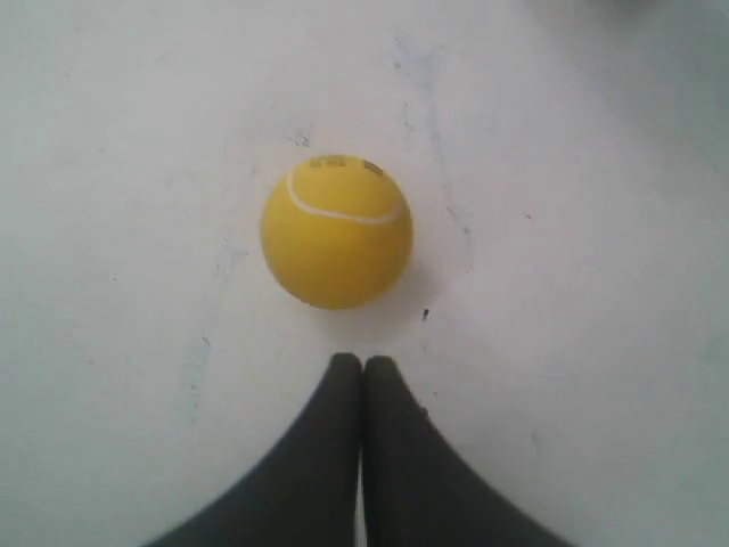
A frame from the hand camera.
Seen from the camera, the spot at pixel (573, 480) lies at a depth of 25.6 centimetres.
The spot at pixel (726, 169) sits 28.0 centimetres from the camera.
The actual distance between the spot at pixel (50, 246) and the spot at pixel (726, 169) is close to 31.5 centimetres.
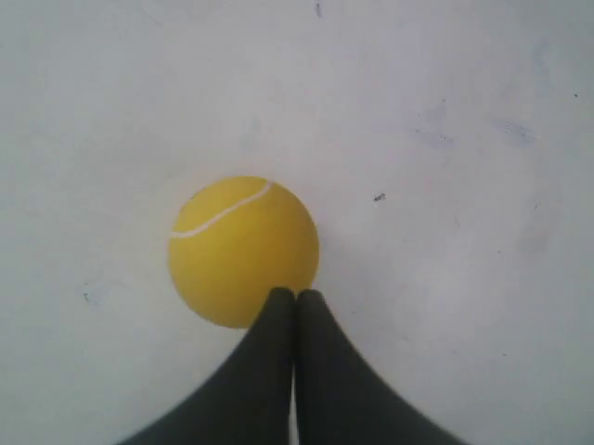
Seen from the camera, the spot at pixel (439, 56) lies at a depth of 25.9 centimetres.
The spot at pixel (456, 200) sits 27.1 centimetres from the camera.
The actual distance between the spot at pixel (221, 155) and the spot at pixel (299, 299) is close to 11.6 centimetres.
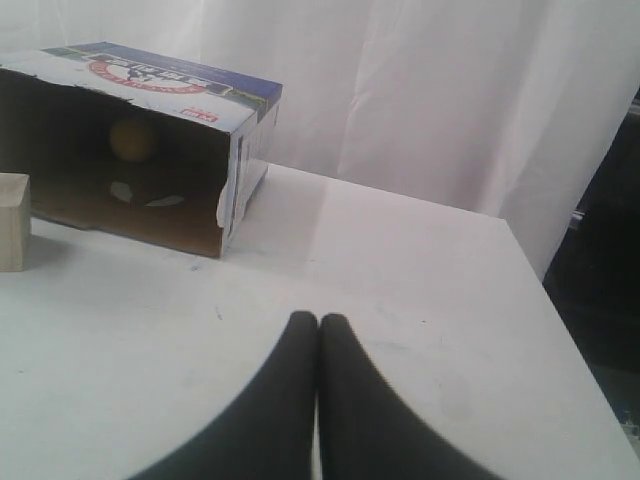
Seen from the camera, the spot at pixel (81, 350) lies at a depth of 35.4 centimetres.
The spot at pixel (625, 341) sits 174.9 centimetres from the camera.
The actual distance between the spot at pixel (34, 102) and the spot at pixel (81, 350) is close to 30.4 centimetres.
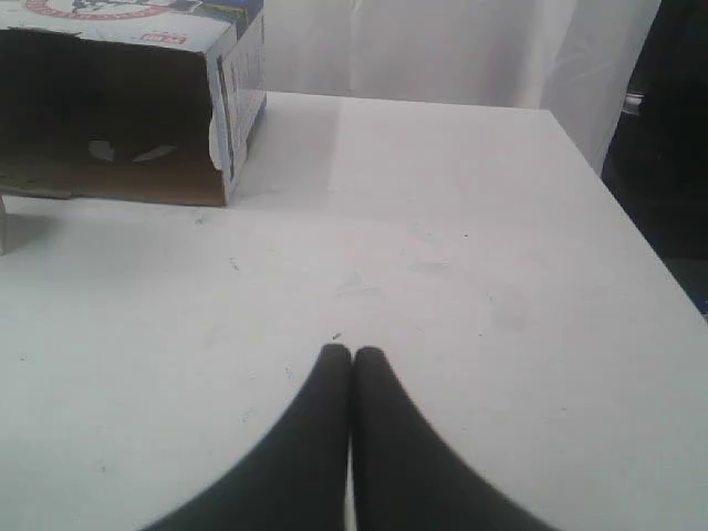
Seen from the camera, the spot at pixel (345, 301) lies at a depth of 38.7 centimetres.
The spot at pixel (371, 450) sits 7.8 centimetres from the camera.
The actual distance between the spot at pixel (439, 252) and the spot at pixel (222, 253) is close to 17.3 centimetres.
